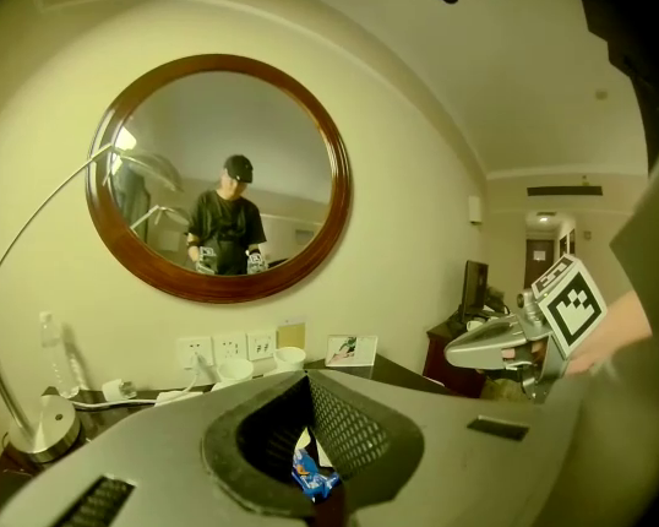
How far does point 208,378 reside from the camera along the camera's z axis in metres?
0.39

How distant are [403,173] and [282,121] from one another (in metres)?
0.69

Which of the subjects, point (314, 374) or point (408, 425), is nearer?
point (408, 425)

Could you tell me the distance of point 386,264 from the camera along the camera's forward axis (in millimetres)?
840

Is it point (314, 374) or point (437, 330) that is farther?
point (437, 330)

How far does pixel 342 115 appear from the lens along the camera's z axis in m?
0.67

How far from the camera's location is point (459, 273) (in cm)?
159.1

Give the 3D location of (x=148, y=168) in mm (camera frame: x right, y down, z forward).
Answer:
(-239, -137, 167)

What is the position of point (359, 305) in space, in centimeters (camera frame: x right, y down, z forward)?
(12.4, 17.1, 74.0)

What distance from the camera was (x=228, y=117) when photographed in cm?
40.5

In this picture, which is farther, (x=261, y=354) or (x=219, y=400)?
(x=261, y=354)

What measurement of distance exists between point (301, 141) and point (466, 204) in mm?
1976

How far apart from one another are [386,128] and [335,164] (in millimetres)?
504

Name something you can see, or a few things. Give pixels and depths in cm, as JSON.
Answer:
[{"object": "counter", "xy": [399, 371], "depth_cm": 56.0}]

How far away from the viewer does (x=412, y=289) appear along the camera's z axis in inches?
39.10

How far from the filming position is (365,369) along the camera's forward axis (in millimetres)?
573

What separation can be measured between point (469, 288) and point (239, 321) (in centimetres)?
147.2

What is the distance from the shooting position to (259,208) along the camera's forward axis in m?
0.48
